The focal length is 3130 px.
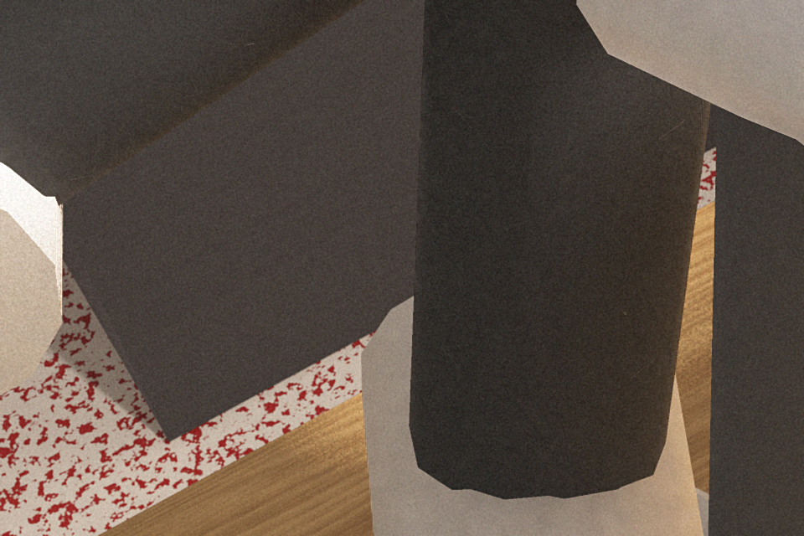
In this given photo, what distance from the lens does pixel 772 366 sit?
0.692 meters

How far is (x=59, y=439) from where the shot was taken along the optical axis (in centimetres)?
210.0

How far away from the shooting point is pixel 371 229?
2028mm

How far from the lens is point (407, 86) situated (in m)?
1.963

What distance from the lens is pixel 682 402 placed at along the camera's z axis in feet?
3.945

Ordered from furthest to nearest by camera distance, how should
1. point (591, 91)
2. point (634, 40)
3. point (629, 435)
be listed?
point (629, 435)
point (591, 91)
point (634, 40)

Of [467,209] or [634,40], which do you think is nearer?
[634,40]

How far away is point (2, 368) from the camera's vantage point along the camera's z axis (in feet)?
2.930

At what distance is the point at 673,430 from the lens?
3.411 ft

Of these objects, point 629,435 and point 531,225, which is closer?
point 531,225

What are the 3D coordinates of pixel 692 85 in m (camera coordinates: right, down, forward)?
(0.062, -0.039, 0.665)

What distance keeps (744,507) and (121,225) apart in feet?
4.054

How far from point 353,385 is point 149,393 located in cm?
13.7

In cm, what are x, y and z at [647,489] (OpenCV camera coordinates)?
(7.9, 7.1, 100.1)

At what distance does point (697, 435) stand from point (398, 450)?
7.83 inches

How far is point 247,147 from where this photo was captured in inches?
76.22

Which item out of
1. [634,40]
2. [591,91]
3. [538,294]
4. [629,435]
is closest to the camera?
[634,40]

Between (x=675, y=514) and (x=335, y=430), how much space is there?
0.853 feet

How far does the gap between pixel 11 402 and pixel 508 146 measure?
1.299m

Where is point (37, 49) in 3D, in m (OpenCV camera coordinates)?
(-0.097, -0.058, 0.834)

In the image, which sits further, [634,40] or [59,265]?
[59,265]

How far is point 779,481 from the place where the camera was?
2.326 ft
